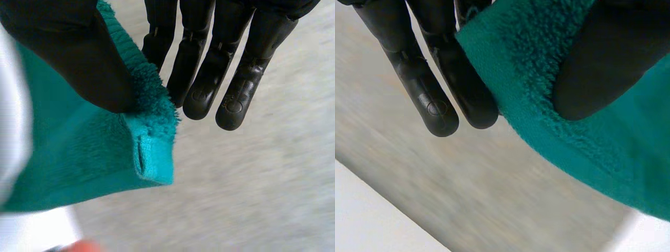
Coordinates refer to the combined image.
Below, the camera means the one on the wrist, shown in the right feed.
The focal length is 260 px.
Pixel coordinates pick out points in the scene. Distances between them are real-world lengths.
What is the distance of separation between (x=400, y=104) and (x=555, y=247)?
0.468 m

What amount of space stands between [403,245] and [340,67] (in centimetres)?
43.1

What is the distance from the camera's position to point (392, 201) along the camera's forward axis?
1.902ft

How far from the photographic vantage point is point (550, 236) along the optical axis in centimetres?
54.6

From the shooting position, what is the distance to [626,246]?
1.594 feet

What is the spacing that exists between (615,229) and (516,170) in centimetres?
24.5

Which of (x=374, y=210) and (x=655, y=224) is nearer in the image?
(x=655, y=224)

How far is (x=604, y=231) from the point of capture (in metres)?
0.536

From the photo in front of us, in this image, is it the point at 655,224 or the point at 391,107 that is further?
the point at 391,107

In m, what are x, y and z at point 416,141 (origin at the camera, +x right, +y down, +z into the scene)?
(-0.193, 0.035, 0.582)

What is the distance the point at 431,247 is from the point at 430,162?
0.180 metres

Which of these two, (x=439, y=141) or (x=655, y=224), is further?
(x=439, y=141)

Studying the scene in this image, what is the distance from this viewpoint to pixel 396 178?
1.911 feet

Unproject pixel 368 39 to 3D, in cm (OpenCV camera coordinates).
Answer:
(-31.4, -20.2, 60.3)

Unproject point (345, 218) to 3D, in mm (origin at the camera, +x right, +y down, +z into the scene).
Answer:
(-331, 196, 540)

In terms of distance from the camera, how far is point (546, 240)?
0.547m

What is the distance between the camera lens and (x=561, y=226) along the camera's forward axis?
21.47 inches

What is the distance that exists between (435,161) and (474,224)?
0.164m

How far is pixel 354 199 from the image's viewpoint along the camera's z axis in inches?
22.09

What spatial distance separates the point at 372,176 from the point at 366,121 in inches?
4.99

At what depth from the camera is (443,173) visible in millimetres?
573
